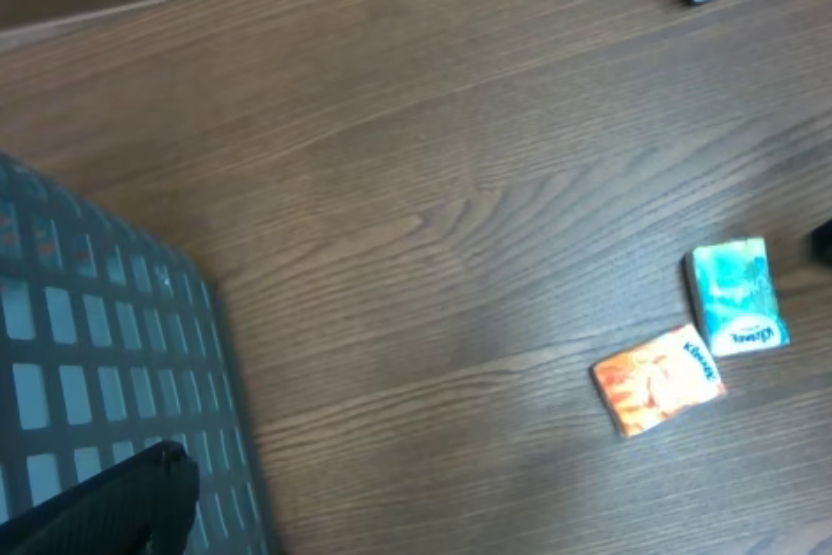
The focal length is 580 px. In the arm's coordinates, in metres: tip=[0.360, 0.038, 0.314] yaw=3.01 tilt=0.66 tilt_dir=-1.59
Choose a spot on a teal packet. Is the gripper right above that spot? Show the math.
Teal packet: at (739, 320)
Spot straight below the gripper: (536, 407)
Gap right in the picture ≈ 0.135 m
Gap up in the picture ≈ 0.058 m
Picture right, in the arm's axes = (cos(yaw), sin(yaw)) = (cos(3.01), sin(3.01)) = (-0.991, 0.131)
Picture up, in the arm's axes = (-sin(yaw), cos(yaw)) = (-0.131, -0.991)
Move = gap right × picture right + gap up × picture up = 0.135 × (-0.991, 0.131) + 0.058 × (-0.131, -0.991) = (-0.141, -0.040) m
Goal = tip + move = (0.360, 0.038) + (-0.141, -0.040) = (0.219, -0.002) m
Distance to move = √((-0.141)² + (-0.040)²) = 0.147 m
Lined up (within 0.02 m)? 0.147 ≥ 0.02, so no
